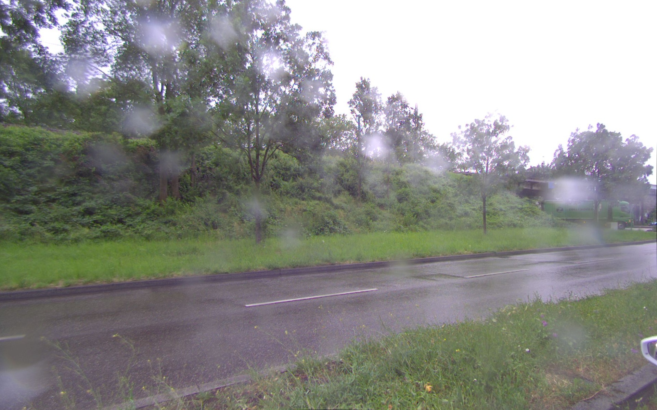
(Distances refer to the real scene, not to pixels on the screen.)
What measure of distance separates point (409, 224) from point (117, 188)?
52.8 feet

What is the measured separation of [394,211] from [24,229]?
19026mm

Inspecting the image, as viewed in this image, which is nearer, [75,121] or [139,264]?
[139,264]

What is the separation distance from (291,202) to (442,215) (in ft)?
39.4

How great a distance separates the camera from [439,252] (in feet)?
43.2

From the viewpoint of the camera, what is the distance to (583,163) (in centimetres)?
2757

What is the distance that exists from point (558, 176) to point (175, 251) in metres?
32.2

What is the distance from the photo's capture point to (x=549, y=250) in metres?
17.9

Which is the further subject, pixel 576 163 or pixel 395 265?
pixel 576 163

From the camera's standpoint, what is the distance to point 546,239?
18.2 m

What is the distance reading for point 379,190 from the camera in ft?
87.6

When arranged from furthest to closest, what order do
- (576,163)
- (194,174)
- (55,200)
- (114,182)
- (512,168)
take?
1. (576,163)
2. (512,168)
3. (194,174)
4. (114,182)
5. (55,200)

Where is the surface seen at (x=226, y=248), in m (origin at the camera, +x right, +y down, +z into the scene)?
(-3.79, 1.43, 12.20)

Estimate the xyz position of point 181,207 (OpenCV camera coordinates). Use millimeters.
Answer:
(-7570, 20, 17032)

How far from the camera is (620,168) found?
2652 centimetres

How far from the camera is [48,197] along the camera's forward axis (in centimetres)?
1514

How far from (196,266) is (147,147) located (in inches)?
608

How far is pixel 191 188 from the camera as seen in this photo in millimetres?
18399

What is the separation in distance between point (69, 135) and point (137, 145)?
3.82 meters

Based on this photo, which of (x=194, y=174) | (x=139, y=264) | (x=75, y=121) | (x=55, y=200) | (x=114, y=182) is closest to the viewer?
(x=139, y=264)

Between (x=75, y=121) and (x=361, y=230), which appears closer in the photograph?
(x=361, y=230)

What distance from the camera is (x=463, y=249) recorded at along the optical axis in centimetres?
1415

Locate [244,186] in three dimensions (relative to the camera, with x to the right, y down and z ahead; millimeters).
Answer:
(-5116, -1229, 19969)
